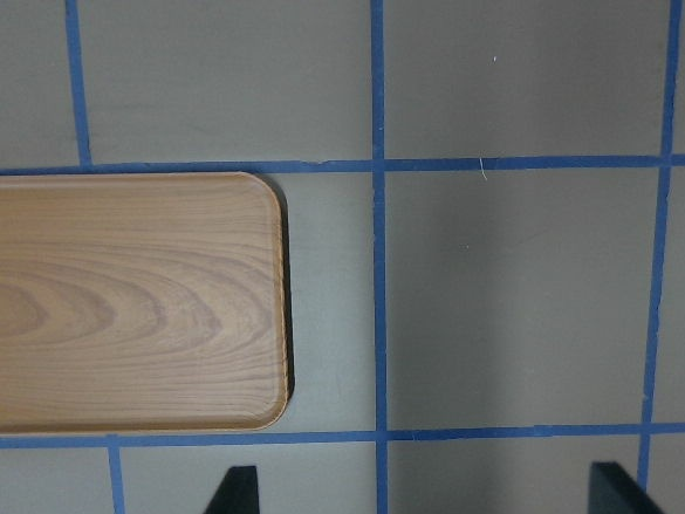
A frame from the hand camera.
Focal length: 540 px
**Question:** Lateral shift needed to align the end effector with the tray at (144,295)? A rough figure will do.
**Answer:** 8 in left, approximately.

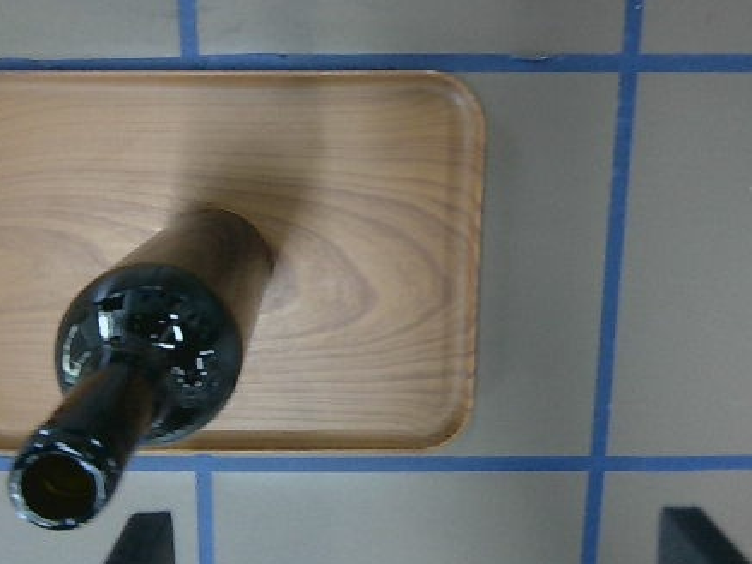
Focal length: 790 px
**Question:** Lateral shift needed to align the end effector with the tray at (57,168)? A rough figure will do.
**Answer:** 7 in left, approximately.

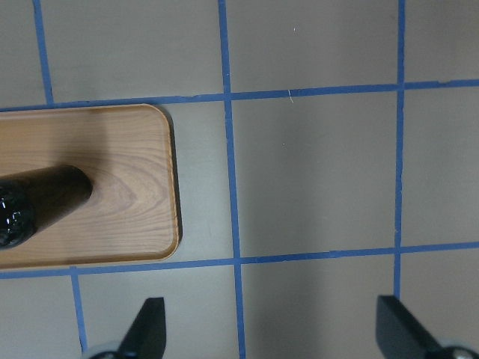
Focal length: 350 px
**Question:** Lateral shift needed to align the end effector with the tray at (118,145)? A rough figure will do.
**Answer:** 7 in left, approximately.

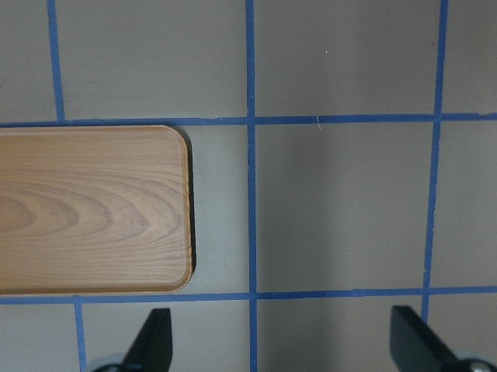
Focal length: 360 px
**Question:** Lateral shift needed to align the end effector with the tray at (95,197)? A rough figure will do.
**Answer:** 9 in left, approximately.

